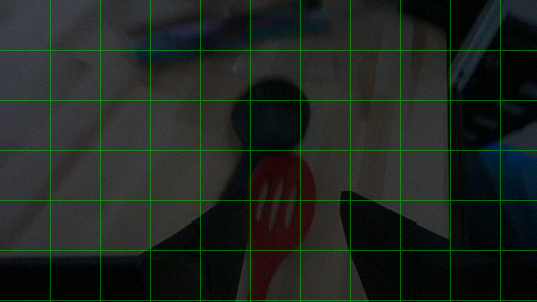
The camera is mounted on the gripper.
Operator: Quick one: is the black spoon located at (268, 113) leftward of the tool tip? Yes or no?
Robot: yes
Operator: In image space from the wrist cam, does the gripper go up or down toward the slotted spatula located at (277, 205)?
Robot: down
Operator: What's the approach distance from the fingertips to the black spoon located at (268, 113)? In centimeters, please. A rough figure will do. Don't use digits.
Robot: fifteen centimetres
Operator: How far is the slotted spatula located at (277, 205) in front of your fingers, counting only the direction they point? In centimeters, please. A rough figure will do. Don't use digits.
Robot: ten centimetres
